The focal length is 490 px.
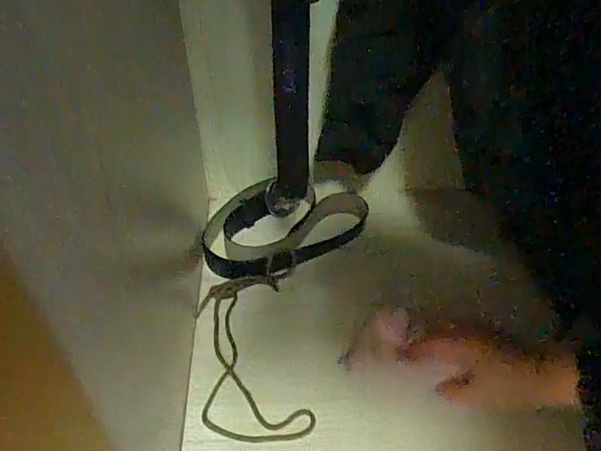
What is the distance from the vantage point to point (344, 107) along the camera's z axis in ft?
2.19

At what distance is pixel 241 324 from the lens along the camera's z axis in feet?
2.01

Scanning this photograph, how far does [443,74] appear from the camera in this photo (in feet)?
2.15

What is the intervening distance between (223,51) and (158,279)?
17.05 inches

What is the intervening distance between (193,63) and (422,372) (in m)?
0.42

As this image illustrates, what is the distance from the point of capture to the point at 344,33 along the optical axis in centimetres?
52.7

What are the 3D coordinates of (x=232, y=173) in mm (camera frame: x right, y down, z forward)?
(-107, -82, 763)

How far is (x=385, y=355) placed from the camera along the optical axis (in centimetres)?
53.1

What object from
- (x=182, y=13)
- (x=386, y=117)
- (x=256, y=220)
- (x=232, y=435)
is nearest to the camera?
(x=182, y=13)

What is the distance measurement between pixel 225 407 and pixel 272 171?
386mm

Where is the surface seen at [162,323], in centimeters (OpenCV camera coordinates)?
(-24.8, 17.5, 87.6)

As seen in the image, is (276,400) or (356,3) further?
(276,400)

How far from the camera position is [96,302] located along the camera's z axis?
819mm

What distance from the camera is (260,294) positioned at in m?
0.66

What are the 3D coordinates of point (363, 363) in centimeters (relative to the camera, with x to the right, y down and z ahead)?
(6.8, 15.0, 53.9)

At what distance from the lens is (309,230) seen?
0.75m

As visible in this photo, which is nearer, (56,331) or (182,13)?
(182,13)

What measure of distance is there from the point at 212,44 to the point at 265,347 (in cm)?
35.2

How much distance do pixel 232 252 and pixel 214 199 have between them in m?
0.16

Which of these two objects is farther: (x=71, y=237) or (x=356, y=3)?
(x=71, y=237)

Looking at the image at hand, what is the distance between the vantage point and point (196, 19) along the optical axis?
467 millimetres

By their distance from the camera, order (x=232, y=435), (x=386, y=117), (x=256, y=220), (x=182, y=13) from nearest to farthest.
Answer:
(x=182, y=13)
(x=232, y=435)
(x=386, y=117)
(x=256, y=220)

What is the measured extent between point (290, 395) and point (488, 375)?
0.21 meters
